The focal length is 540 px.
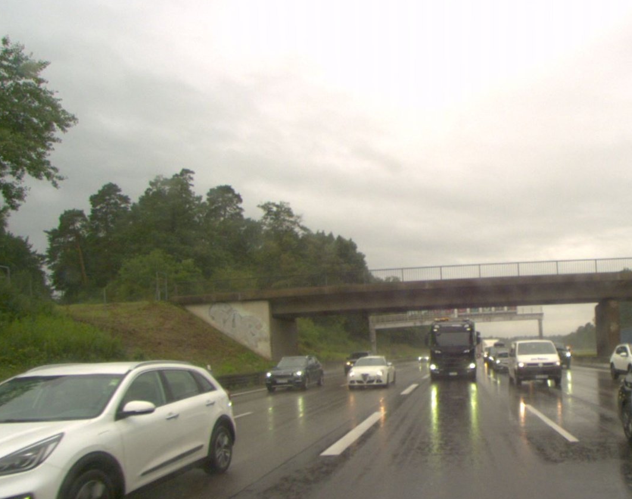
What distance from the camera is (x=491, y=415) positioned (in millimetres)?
12131

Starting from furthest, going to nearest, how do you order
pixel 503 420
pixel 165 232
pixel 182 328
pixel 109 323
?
pixel 165 232 > pixel 182 328 > pixel 109 323 > pixel 503 420

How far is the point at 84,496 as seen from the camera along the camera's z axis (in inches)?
191

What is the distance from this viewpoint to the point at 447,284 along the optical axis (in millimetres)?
35491

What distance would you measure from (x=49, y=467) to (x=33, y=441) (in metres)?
0.64

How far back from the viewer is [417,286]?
36.6 metres

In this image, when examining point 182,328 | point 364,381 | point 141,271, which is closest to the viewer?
point 364,381

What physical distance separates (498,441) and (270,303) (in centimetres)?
3149

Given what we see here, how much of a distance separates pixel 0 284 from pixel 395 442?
20888 millimetres

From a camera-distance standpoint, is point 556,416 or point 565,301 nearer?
point 556,416

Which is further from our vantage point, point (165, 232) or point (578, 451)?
point (165, 232)

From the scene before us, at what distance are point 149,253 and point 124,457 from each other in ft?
187

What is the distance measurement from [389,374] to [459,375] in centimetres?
599

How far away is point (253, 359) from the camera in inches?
1402

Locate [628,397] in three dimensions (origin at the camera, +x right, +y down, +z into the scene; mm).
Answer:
(4694, 2134, 7140)

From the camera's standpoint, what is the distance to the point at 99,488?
508 cm

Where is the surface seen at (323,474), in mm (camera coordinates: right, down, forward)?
(110, 3082, 7318)

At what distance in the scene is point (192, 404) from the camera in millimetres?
7166

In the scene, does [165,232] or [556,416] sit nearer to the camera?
[556,416]

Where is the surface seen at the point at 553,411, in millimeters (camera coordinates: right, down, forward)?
(9529, 6316, 19732)

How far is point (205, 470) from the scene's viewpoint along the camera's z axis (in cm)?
682

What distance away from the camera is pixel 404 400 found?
1790 centimetres

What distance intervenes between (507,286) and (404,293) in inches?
283
